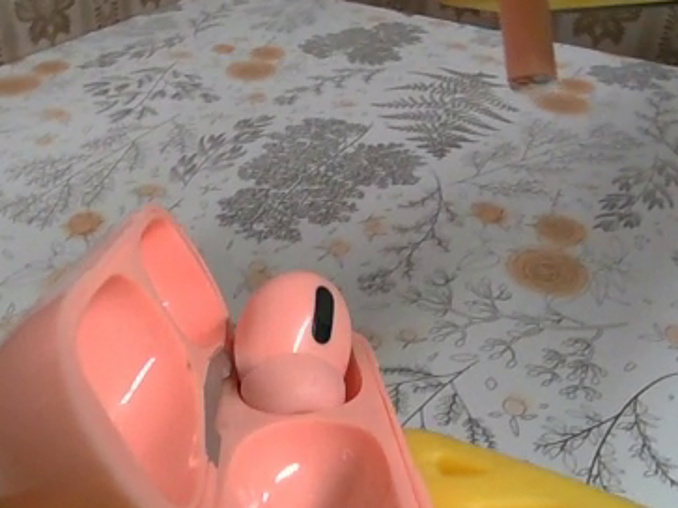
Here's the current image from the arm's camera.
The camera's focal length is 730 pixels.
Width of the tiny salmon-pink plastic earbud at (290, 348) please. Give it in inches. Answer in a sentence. A gripper closing on the tiny salmon-pink plastic earbud at (290, 348) needs an opening of about 0.6 in.
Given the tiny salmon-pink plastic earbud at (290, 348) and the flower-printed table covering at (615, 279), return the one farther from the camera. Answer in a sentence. For the tiny salmon-pink plastic earbud at (290, 348) versus the flower-printed table covering at (615, 279), the deeper object is the flower-printed table covering.
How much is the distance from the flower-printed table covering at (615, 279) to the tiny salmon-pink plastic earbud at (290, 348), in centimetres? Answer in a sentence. Taking depth into account, the flower-printed table covering at (615, 279) and the tiny salmon-pink plastic earbud at (290, 348) are 31.1 cm apart.
